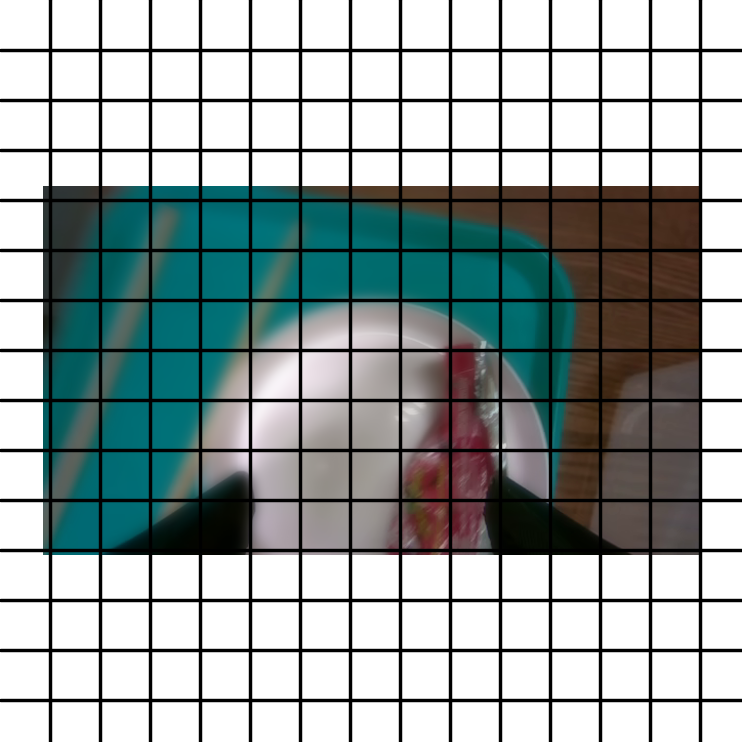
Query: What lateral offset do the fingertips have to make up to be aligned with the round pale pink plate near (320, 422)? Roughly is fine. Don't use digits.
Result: left: three centimetres
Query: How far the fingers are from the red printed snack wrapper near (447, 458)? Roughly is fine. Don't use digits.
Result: nine centimetres
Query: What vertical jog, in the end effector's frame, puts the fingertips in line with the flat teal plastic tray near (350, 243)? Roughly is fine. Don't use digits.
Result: up: six centimetres
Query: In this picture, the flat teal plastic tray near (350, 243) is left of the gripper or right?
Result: left
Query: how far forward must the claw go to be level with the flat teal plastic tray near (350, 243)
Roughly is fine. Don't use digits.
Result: seventeen centimetres
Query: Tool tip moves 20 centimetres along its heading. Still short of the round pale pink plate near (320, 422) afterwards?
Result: nope
